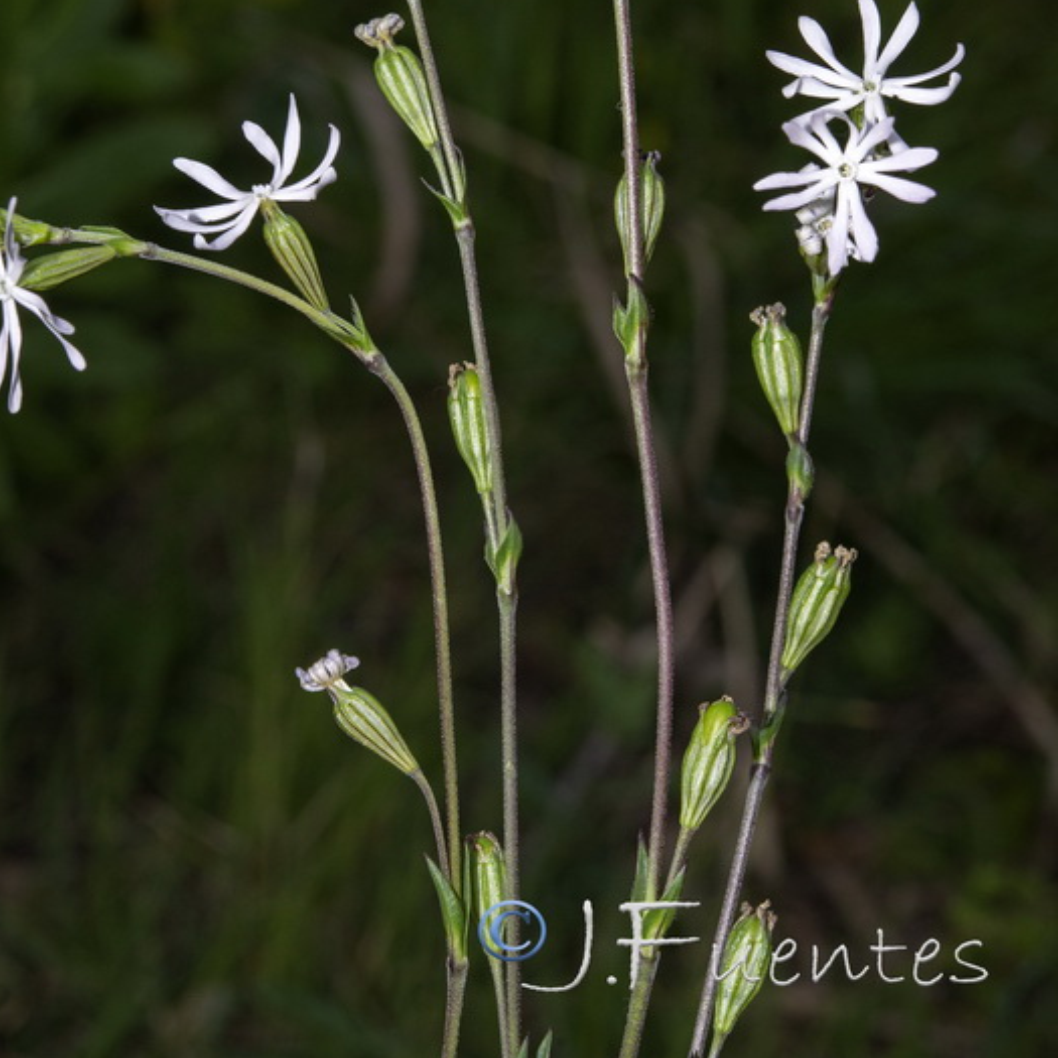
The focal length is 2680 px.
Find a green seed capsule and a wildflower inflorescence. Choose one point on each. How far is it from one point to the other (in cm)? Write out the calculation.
Green seed capsule: at (817, 603), depth ≈ 25.7 cm
Wildflower inflorescence: at (853, 138), depth ≈ 24.5 cm
Gap across the image ≈ 4.4 cm
Depth gap = 25.7 − 24.5 = 1.2 cm
Distance = √(gap across the image² + depth gap²) = √(4.4² + 1.2²) = 4.6 cm
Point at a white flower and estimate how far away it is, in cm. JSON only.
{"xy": [1, 295], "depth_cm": 25.0}
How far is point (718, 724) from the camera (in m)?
0.256
